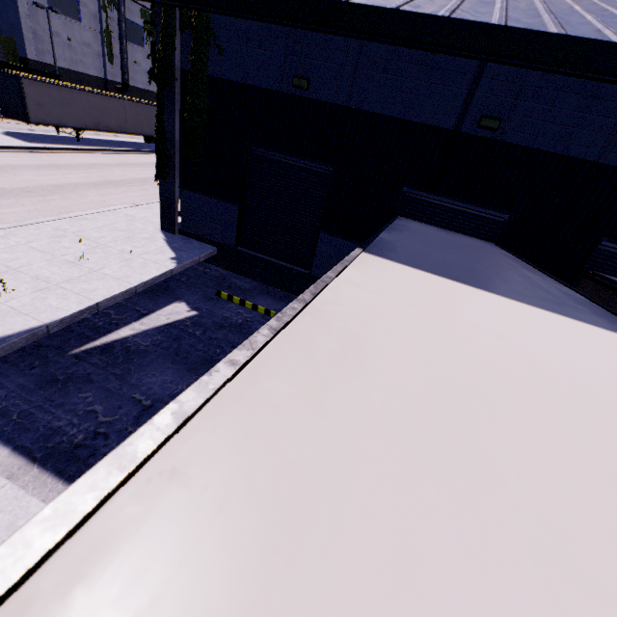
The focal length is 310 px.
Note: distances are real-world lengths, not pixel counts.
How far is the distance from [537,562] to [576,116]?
9742mm

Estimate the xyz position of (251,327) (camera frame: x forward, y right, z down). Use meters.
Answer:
(9.23, -1.72, 0.56)

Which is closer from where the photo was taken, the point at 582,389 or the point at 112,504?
the point at 112,504

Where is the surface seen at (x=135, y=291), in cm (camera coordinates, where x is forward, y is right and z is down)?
(821, -461, -45)

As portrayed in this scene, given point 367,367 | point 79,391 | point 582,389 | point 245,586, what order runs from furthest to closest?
point 79,391, point 582,389, point 367,367, point 245,586

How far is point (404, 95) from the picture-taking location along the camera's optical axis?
7859 mm

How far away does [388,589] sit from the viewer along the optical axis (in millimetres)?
503

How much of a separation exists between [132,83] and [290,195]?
2158 inches

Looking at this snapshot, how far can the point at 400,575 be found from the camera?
0.53 meters

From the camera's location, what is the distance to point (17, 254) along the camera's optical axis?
8227 mm

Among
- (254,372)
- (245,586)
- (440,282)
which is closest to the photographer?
(245,586)

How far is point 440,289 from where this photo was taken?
93.2 inches

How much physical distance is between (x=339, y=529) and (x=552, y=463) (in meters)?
0.71

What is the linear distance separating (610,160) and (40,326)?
12.8 metres

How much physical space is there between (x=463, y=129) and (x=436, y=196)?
5.50 ft

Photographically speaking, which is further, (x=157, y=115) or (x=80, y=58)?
(x=80, y=58)

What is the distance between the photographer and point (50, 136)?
2378 cm

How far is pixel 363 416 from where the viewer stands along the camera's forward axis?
861 mm

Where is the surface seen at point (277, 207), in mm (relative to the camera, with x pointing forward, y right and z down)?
(10414, -1058, -3401)

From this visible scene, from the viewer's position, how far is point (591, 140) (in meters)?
7.03

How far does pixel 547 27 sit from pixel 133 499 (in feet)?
13.9

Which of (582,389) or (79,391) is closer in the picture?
(582,389)

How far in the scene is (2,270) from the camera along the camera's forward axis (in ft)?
24.4
